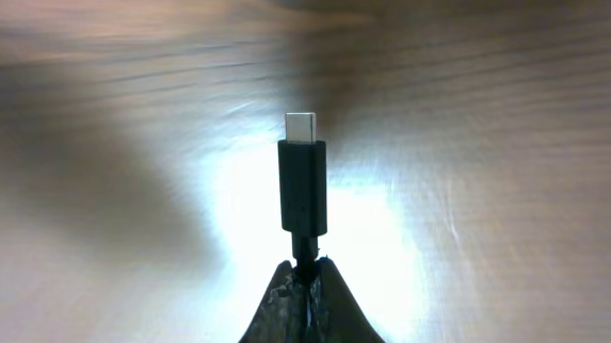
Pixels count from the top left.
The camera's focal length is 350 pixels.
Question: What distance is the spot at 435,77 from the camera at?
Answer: approx. 0.120 m

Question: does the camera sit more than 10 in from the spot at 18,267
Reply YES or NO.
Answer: NO

